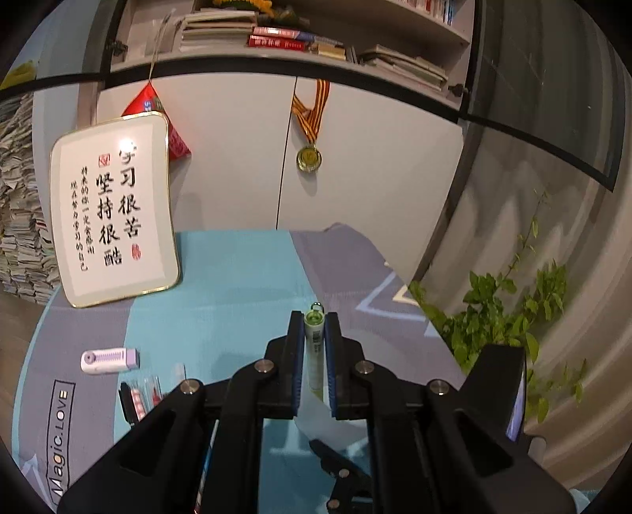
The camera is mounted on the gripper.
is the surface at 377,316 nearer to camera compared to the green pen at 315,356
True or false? false
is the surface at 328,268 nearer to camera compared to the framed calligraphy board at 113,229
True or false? false
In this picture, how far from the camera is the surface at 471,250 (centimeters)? It's about 72cm away.
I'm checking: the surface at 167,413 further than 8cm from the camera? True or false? false
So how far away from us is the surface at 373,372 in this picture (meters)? That's 0.07m.
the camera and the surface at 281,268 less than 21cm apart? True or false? false
